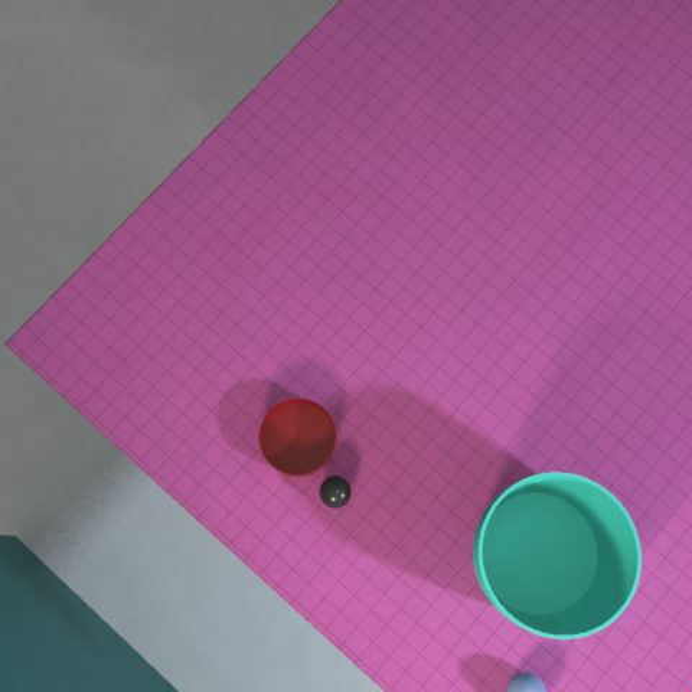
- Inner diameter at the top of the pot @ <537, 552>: 15.4cm
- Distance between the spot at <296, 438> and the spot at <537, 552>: 29.4cm
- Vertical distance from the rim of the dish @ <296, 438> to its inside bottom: 2.4cm
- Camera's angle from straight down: 12°
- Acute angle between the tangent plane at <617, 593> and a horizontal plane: 87°
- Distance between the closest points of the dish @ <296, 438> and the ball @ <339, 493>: 1.3cm
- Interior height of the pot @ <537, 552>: 10.2cm
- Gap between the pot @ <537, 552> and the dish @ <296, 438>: 17.3cm
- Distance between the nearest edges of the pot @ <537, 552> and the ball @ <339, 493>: 13.9cm
